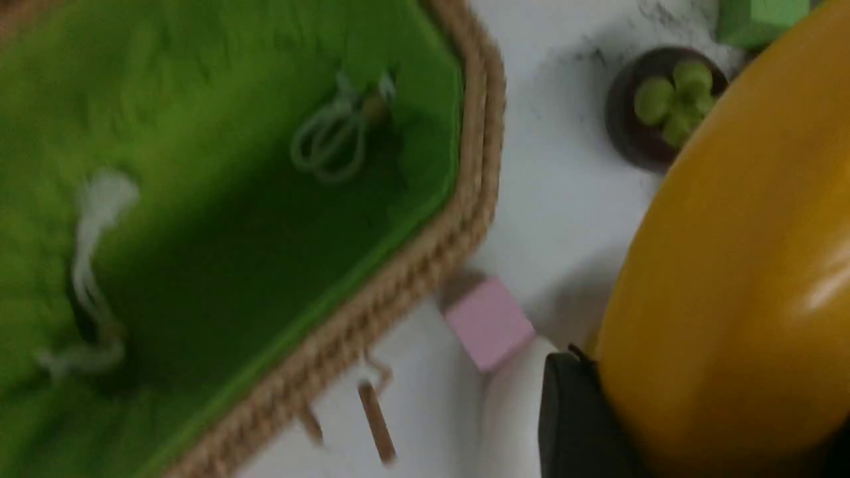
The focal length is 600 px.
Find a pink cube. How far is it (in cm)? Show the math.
Location: (491, 326)
Edges: (463, 345), (518, 304)
Span in the image = √((518 − 463)² + (345 − 304)²) = 69 px
True span ≈ 3.7 cm
Depth = focal length × true span ÷ span in the image = 600 × 3.7 ÷ 69 = 32.2 cm
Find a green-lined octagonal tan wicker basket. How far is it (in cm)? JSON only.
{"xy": [261, 266], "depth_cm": 30.5}
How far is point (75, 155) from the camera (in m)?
0.30
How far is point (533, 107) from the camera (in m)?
0.36
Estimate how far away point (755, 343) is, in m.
0.07
